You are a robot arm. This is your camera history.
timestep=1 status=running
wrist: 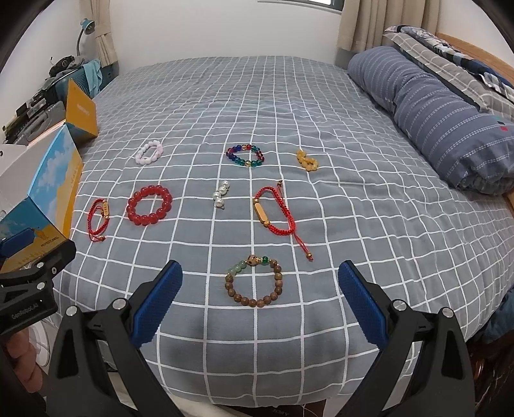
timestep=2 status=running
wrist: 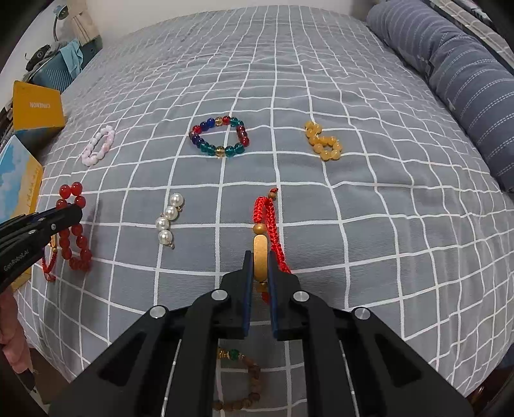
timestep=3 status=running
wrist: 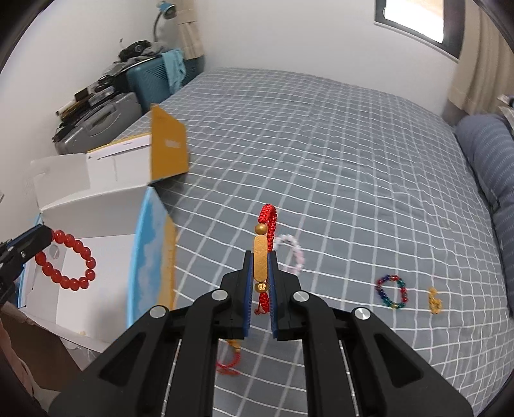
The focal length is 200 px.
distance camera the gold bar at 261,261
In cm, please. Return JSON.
{"estimate_cm": 10.9}
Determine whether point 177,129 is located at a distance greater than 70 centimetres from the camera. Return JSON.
{"estimate": false}
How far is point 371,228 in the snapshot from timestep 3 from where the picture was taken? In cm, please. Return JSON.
{"estimate_cm": 34.7}
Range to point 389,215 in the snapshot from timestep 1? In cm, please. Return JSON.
{"estimate_cm": 27.0}
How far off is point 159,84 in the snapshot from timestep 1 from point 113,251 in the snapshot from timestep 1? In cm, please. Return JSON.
{"estimate_cm": 89.8}
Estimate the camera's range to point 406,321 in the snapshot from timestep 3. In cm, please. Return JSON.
{"estimate_cm": 22.1}
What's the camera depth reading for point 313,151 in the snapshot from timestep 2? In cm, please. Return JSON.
{"estimate_cm": 18.7}
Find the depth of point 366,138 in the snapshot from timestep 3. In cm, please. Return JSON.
{"estimate_cm": 56.3}
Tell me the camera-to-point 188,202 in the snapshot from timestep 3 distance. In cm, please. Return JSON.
{"estimate_cm": 39.2}
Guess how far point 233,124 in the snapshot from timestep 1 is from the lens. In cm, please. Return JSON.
{"estimate_cm": 43.2}
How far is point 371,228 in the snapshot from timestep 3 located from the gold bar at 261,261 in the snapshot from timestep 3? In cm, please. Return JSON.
{"estimate_cm": 32.1}
